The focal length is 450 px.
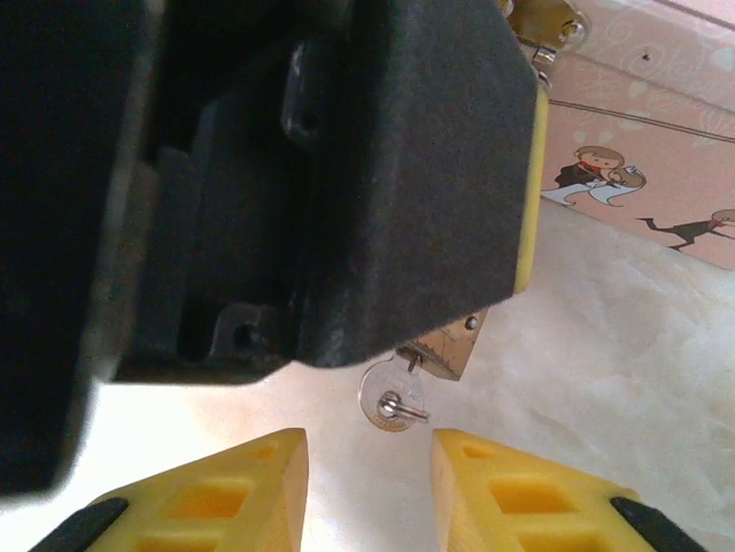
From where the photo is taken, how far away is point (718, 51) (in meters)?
0.088

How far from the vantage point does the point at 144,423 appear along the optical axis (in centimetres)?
14.3

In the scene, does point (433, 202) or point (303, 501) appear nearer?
point (433, 202)

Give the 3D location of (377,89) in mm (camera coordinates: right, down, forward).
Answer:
(1, -22, 52)

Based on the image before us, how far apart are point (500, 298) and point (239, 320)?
0.131 ft

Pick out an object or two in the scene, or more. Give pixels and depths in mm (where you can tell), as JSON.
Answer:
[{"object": "counter", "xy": [597, 380], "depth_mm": 157}, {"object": "key", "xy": [391, 405]}]

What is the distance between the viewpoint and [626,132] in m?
0.114

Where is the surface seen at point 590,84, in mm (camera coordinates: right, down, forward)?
(51, -45, 102)

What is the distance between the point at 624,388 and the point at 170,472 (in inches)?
5.86

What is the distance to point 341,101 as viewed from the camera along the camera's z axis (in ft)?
0.175

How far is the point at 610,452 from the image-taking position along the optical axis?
15.2cm

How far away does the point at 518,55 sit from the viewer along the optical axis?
6.8cm

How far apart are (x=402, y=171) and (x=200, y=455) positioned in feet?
0.415

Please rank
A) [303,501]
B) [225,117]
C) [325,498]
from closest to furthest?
[225,117] < [303,501] < [325,498]

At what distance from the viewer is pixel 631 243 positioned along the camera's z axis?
17.0cm

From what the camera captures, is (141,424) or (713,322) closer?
(141,424)

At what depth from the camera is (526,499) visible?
72 millimetres

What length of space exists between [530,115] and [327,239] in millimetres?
42
